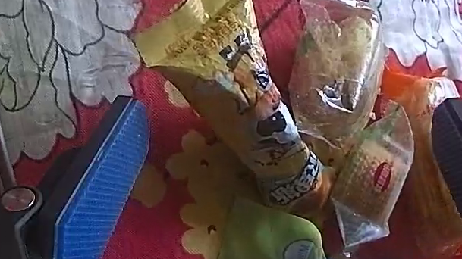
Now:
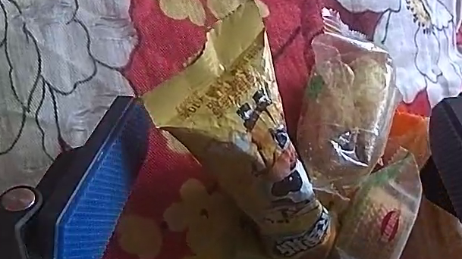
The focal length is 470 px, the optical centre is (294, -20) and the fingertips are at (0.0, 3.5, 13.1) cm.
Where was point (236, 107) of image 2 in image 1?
[219, 49]
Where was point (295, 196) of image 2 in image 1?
[280, 136]
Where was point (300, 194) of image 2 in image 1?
[285, 134]
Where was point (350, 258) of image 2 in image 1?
[345, 208]
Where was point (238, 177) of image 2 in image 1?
[225, 117]
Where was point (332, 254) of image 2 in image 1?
[327, 204]
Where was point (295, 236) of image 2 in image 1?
[286, 181]
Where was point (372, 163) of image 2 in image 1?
[362, 114]
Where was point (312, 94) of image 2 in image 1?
[302, 50]
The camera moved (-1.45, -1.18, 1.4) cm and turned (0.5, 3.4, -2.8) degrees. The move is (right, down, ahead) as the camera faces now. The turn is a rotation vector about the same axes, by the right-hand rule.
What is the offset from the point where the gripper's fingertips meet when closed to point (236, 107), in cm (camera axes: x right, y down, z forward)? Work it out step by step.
Same point in image 1: (219, 49)
Lens distortion: small
Corrected for the turn = (219, 49) rotated by (-0.5, -3.4, 2.8) degrees = (187, 50)
Parallax in y = 50 - 107 = -57 px
Pixels from centre = 50 - (-20) = 70 px
Depth = (focal length * move down - pixels from centre * move ahead) / parallax = (470 * (-1.18) - 70 * 1.4) / (-57) = (-554.6 - 98) / (-57) = -652.6 / (-57) = 11.4 cm
Right of the camera = (x - centre x) * depth / focal length = (236 - 294) * 11.4 / 470 = -1.4 cm
Down from the camera = (y - centre y) * depth / focal length = (107 - (-20)) * 11.4 / 470 = 3.1 cm
From the fingertips = (right, down, depth) - fingertips = (-1.4, 3.1, 11.4) - (0.0, 3.5, 13.1) = (-1.4, -0.4, -1.7) cm
Between the fingers? yes
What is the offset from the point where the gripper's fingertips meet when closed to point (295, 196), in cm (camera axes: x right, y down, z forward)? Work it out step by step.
Same point in image 1: (280, 136)
Lens distortion: too large to triangulate
Estimated depth ≈ 11.8 cm
Right of the camera ≈ 0.0 cm
Down from the camera ≈ 5.9 cm
From the fingertips = (right, down, depth) - fingertips = (0.0, 5.9, 11.8) - (0.0, 3.5, 13.1) = (0.0, 2.4, -1.3) cm
Between the fingers? no
